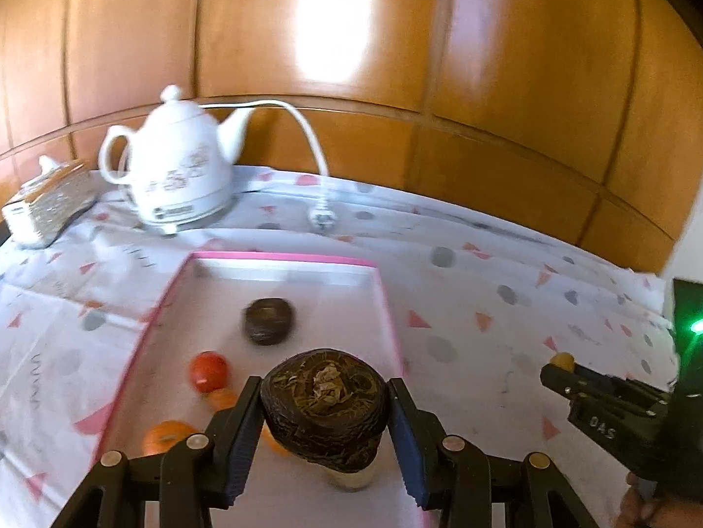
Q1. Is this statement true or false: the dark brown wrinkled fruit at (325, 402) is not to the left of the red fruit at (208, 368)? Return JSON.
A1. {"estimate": "true"}

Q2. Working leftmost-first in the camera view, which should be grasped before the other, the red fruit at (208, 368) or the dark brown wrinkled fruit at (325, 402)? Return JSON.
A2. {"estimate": "the red fruit"}

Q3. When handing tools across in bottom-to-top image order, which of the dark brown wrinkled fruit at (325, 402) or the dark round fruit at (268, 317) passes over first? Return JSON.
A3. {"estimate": "the dark brown wrinkled fruit"}

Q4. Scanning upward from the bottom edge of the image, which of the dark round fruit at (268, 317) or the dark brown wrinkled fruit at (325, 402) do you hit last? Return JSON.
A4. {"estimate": "the dark round fruit"}

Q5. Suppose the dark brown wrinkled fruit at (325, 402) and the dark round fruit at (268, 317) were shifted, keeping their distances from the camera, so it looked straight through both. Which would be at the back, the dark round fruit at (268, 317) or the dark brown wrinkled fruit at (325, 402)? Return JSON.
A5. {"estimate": "the dark round fruit"}

